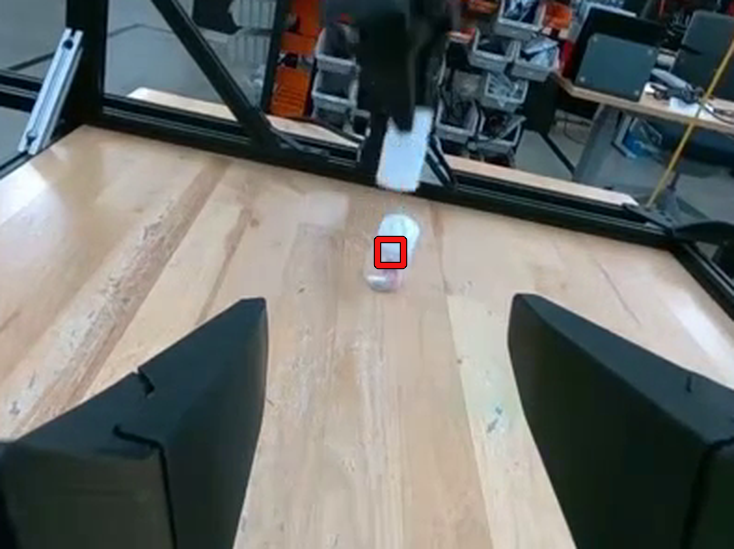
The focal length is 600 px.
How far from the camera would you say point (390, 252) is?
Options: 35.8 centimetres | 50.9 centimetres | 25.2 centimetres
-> 50.9 centimetres
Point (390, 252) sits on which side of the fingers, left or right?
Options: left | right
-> right
